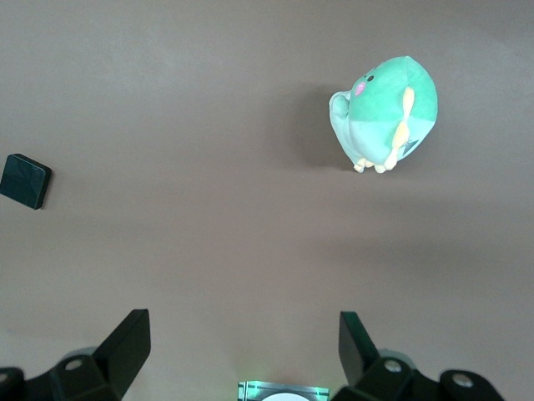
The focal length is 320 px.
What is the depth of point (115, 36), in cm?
52.9
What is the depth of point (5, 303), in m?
0.664
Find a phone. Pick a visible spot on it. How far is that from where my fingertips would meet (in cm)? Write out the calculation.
Where the fingertips would meet: pixel (247, 319), depth ≈ 16.4 cm
Phone: pixel (24, 180), depth ≈ 58.1 cm
Ahead = object depth - fingertip depth = 58.1 - 16.4 = 41.7 cm
Right of the fingertips ≈ -43.4 cm
Down from the fingertips ≈ -9.8 cm
Distance = sqrt(ahead^2 + right^2 + down^2) = sqrt(41.7^2 + (-43.4)^2 + (-9.8)^2) = 61.0 cm
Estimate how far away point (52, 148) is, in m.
0.580
